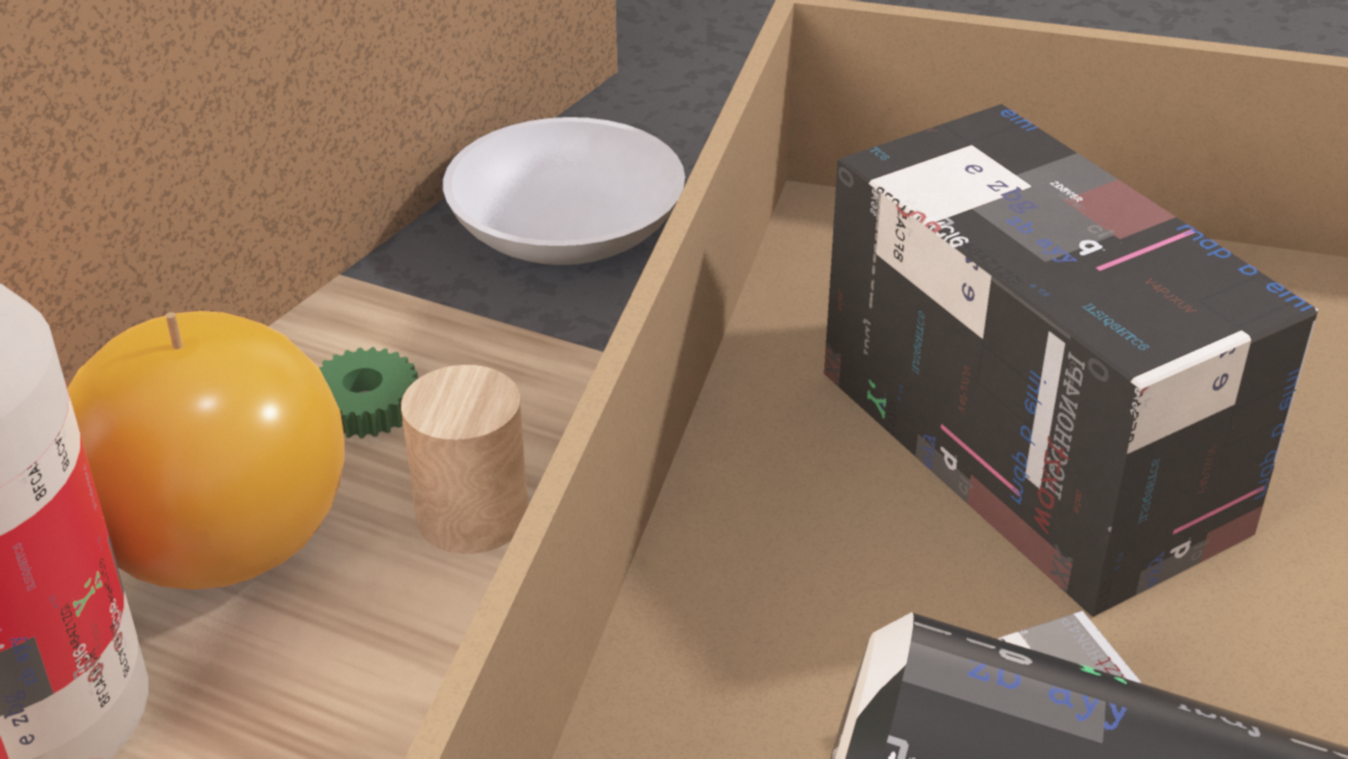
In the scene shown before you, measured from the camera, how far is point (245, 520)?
1.466ft

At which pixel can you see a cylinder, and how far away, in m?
(465, 458), 0.472 m

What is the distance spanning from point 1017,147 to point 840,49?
119 millimetres

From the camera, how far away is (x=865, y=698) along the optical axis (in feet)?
1.049

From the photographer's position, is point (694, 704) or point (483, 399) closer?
point (694, 704)

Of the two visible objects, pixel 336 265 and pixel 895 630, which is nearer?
pixel 895 630

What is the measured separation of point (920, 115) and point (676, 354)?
16.7cm

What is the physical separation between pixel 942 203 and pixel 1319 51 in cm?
33.1

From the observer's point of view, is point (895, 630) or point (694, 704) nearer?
point (895, 630)

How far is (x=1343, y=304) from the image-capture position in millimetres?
583

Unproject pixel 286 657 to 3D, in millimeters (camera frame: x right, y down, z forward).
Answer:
(-104, 74, 464)

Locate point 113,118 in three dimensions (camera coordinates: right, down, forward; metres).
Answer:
(-0.159, -0.074, 0.490)

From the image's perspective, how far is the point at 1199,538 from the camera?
0.477 m

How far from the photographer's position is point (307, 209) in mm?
577

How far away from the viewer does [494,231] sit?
0.587 m

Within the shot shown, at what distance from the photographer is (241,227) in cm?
55.2

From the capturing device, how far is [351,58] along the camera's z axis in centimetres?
57.0

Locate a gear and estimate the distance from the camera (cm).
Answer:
(374, 379), 54.9 cm

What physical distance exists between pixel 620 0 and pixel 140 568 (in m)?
0.403
